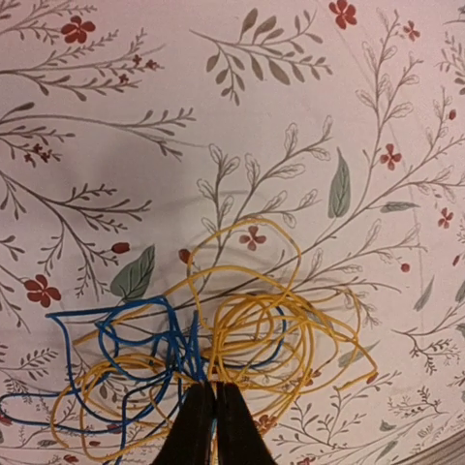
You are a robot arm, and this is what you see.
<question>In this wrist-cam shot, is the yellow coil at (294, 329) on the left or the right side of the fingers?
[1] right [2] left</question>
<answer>1</answer>
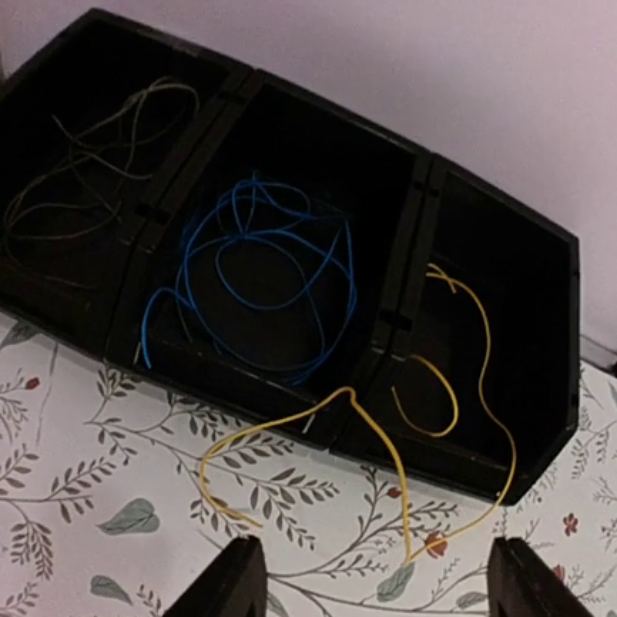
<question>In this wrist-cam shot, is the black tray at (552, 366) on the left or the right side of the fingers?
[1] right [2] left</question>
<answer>1</answer>
